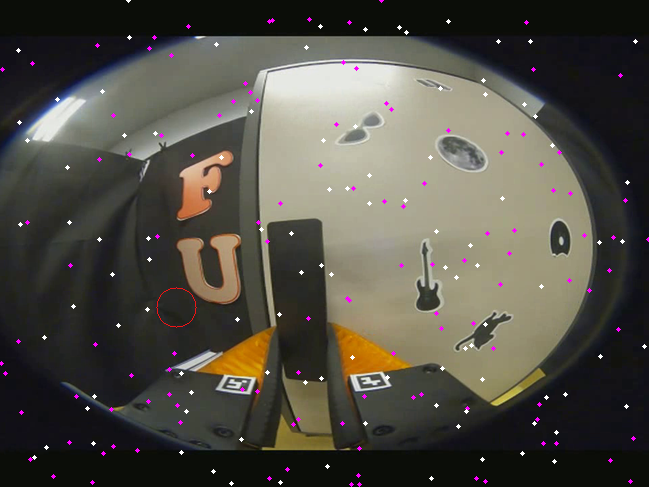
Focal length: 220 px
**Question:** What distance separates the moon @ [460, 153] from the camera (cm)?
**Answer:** around 13.9 cm

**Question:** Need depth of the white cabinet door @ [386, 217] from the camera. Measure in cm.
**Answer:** around 14.9 cm

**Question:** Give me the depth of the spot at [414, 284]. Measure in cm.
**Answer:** around 14.3 cm

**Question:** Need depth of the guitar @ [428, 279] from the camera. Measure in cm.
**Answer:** around 14.1 cm

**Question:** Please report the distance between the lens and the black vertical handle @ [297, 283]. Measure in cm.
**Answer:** around 11.7 cm

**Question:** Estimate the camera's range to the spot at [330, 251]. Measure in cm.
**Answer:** around 15.4 cm

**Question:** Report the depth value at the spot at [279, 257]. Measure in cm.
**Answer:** around 11.8 cm

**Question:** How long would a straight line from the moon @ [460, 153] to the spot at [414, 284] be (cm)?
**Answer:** around 12.5 cm

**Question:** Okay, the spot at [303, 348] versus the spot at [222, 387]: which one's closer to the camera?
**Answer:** the spot at [222, 387]

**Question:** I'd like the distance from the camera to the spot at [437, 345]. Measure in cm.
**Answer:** around 13.7 cm

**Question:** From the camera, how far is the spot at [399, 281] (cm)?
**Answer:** around 14.5 cm

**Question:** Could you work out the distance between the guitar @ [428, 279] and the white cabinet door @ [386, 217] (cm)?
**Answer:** around 5.7 cm

